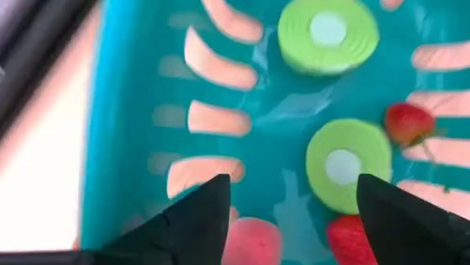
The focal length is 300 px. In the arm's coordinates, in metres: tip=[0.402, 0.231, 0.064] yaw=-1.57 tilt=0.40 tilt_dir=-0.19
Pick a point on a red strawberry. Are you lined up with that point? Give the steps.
Red strawberry: at (346, 234)
Where the gripper would land: (279, 177)
Gap right in the picture ~ 0.029 m
Gap up in the picture ~ -0.025 m
Picture right, in the arm's axes = (cos(yaw), sin(yaw)) = (cos(-1.57), sin(-1.57)) = (0.001, -1.000)
Picture up, in the arm's axes = (-sin(yaw), cos(yaw)) = (1.000, 0.001)
Move = gap right * picture right + gap up * picture up = 0.029 * (0.001, -1.000) + (-0.025) * (1.000, 0.001) = (-0.025, -0.029) m
Goal = tip + move = (0.402, 0.231) + (-0.025, -0.029) = (0.377, 0.202) m
Length of the move = sqrt((-0.025)**2 + (-0.029)**2) = 0.038 m
Lined up (within 0.02 m)? 0.038 >= 0.02, so no
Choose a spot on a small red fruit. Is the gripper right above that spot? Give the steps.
Small red fruit: at (409, 120)
Where the gripper would land: (279, 177)
Gap right in the picture ~ 0.069 m
Gap up in the picture ~ 0.030 m
Picture right, in the arm's axes = (cos(yaw), sin(yaw)) = (cos(-1.57), sin(-1.57)) = (0.001, -1.000)
Picture up, in the arm's axes = (-sin(yaw), cos(yaw)) = (1.000, 0.001)
Move = gap right * picture right + gap up * picture up = 0.069 * (0.001, -1.000) + 0.030 * (1.000, 0.001) = (0.030, -0.069) m
Goal = tip + move = (0.402, 0.231) + (0.030, -0.069) = (0.432, 0.162) m
Length of the move = sqrt(0.030**2 + (-0.069)**2) = 0.075 m
Lined up (within 0.02 m)? 0.075 >= 0.02, so no
